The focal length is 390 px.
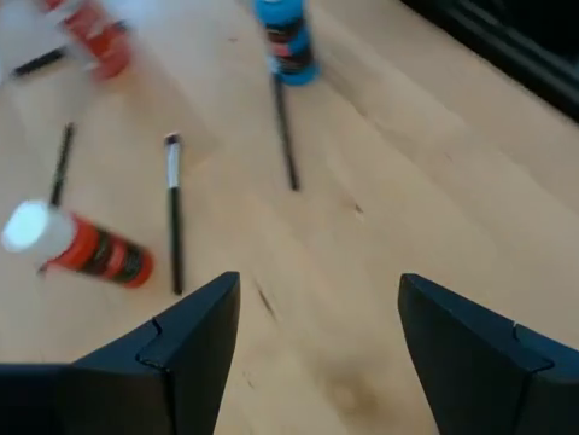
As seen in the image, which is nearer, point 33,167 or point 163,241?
point 163,241

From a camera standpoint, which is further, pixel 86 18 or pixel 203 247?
pixel 86 18

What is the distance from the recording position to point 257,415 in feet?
0.777

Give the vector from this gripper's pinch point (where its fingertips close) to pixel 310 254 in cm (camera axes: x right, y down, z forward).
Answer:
(0.6, 0.5, 15.6)

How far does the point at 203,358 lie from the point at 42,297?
0.948 ft

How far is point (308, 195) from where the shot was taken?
0.282 m

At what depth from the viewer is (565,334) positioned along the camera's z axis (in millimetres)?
219

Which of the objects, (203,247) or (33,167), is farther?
(33,167)

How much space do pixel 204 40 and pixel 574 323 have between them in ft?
1.168

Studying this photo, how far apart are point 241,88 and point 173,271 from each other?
0.162 metres

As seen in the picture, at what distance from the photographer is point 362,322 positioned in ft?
0.799

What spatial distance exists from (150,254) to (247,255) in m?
0.077

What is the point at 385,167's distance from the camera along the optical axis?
277 mm

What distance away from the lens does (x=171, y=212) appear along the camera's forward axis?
0.295 m

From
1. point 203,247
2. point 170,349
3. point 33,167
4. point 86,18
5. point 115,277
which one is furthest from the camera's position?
point 33,167

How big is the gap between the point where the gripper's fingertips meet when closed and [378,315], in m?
0.147

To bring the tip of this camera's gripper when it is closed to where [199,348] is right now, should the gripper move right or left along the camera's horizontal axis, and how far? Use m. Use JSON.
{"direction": "left", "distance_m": 0.025}

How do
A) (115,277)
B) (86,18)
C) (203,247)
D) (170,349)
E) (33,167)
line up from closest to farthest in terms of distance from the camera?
(170,349) < (115,277) < (203,247) < (86,18) < (33,167)

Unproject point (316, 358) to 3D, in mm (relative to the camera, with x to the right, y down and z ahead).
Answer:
(17, 87, 242)

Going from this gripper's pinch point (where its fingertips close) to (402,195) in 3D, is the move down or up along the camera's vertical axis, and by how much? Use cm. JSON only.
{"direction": "up", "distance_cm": 3.5}

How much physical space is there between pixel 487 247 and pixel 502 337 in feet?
0.640

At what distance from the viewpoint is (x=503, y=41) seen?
28.9 cm

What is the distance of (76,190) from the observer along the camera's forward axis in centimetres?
33.0

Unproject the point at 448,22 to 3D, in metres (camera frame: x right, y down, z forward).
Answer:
(0.124, -0.152, 0.307)

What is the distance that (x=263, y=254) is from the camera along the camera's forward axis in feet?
0.896

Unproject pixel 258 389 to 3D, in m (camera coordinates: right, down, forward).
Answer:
(-0.019, 0.107, 0.242)

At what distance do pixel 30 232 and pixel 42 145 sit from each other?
19.9 centimetres
